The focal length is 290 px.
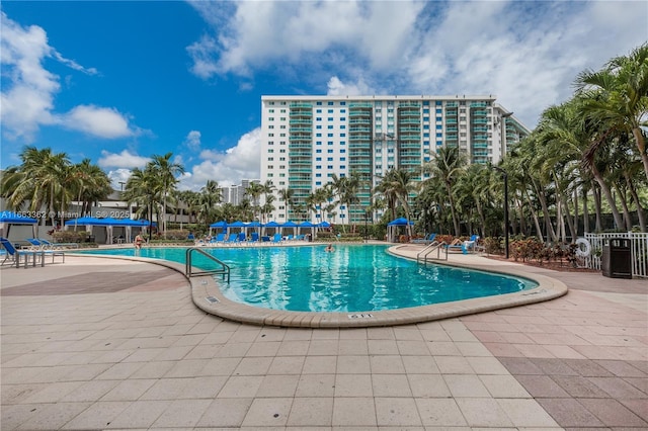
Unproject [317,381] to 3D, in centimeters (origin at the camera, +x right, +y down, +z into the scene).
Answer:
(-6, 148, 260)

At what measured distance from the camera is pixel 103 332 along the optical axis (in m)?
4.12

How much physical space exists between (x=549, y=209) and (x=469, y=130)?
171 ft

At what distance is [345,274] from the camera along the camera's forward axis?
1155 cm

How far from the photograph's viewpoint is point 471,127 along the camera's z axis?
71688mm

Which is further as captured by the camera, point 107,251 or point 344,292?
point 107,251

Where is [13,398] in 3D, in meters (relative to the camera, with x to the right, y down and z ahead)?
(-2.63, 1.55, 2.49)

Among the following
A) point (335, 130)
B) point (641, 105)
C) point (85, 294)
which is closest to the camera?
point (85, 294)

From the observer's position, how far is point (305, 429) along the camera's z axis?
196 centimetres

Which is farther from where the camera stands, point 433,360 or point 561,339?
point 561,339

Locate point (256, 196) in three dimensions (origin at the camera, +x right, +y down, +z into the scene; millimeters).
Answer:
(-13596, -3782, 59188)

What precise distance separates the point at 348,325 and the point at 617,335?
3424 mm

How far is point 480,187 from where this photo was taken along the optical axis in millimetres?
22500

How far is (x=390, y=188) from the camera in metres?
34.4

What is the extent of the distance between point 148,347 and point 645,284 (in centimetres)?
1059

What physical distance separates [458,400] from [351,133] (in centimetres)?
7512

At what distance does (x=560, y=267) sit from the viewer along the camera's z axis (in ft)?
34.4

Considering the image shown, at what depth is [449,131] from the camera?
72188mm

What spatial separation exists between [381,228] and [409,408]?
38.8 m

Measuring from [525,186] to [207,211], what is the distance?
46.0 m

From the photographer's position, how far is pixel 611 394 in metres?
2.38

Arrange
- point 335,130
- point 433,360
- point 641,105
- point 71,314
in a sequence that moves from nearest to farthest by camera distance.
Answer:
point 433,360 < point 71,314 < point 641,105 < point 335,130

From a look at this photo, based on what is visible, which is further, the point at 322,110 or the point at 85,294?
the point at 322,110
